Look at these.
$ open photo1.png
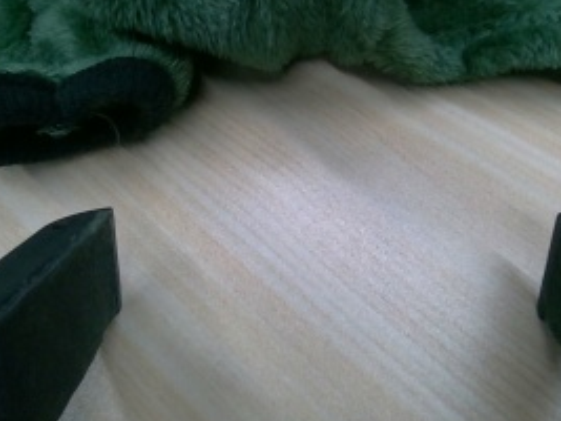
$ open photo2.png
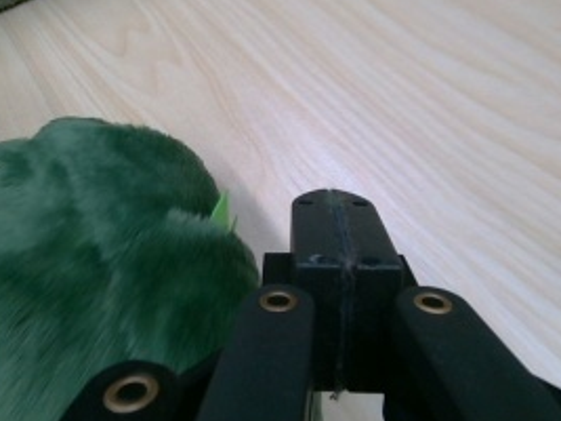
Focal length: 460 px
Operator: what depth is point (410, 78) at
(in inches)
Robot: 8.8
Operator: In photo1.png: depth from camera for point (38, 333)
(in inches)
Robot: 2.4
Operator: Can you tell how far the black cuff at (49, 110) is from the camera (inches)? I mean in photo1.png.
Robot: 3.8
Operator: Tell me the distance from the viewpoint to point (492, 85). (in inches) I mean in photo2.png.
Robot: 8.5
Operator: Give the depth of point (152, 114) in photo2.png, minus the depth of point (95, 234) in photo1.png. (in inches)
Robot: 6.2
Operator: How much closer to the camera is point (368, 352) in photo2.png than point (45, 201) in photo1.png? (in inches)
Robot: 1.3
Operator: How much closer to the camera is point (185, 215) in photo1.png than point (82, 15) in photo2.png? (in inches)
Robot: 6.7
